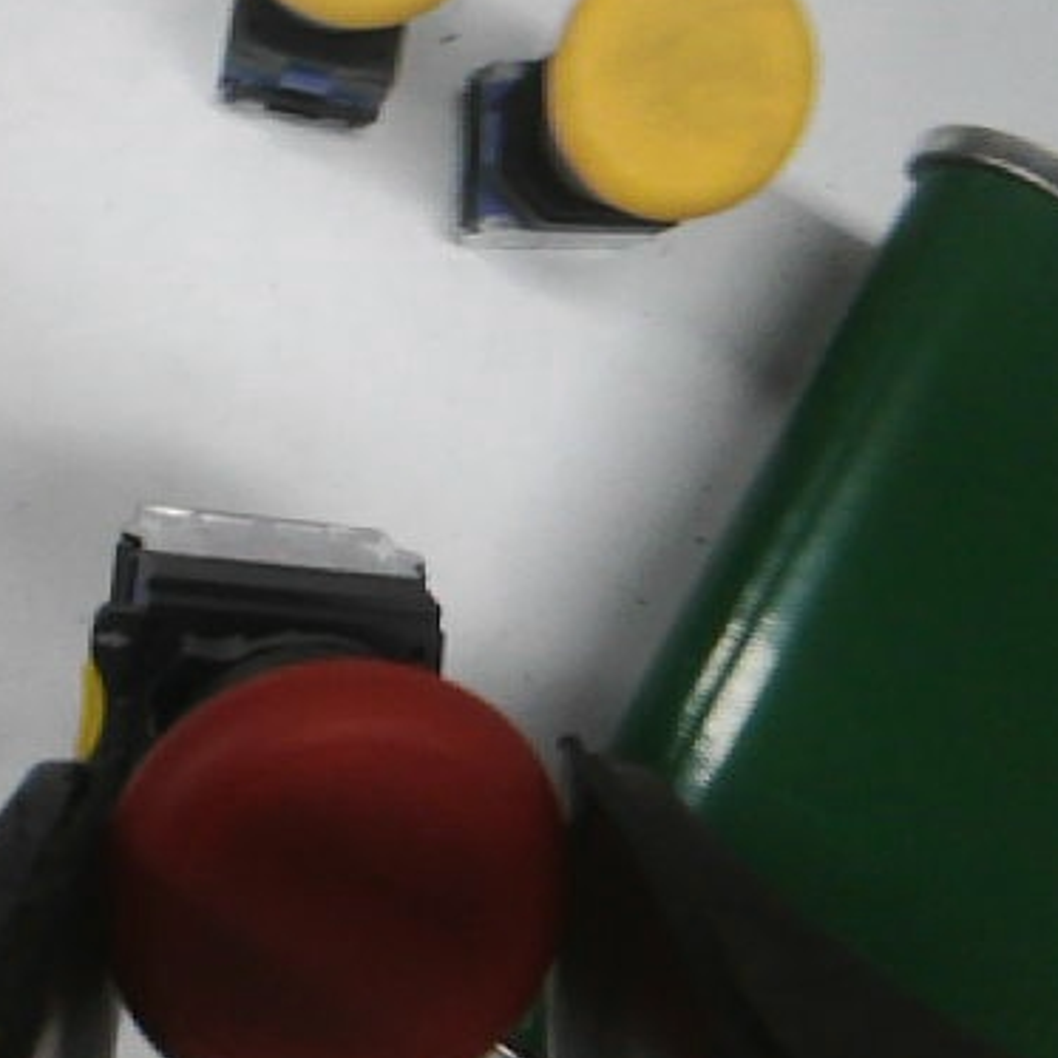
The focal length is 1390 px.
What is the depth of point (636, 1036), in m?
0.090
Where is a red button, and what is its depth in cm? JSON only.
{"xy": [341, 841], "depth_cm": 10.9}
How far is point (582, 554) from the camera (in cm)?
27.5
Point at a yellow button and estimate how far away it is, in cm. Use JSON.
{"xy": [682, 75], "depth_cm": 19.4}
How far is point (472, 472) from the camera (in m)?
0.271
